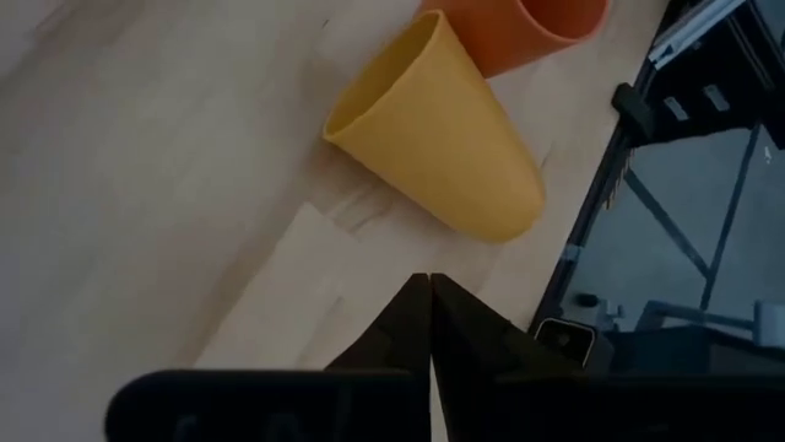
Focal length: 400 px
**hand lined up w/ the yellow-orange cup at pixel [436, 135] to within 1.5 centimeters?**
No.

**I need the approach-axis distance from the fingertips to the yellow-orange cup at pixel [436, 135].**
Looks like 9.0 centimeters.

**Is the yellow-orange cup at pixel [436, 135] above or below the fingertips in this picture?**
The yellow-orange cup at pixel [436, 135] appears above the fingertips in the picture.

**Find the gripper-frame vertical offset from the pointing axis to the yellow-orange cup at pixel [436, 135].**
You'd move 3.1 centimeters up.

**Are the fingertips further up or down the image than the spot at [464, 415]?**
The fingertips are further up in the image.

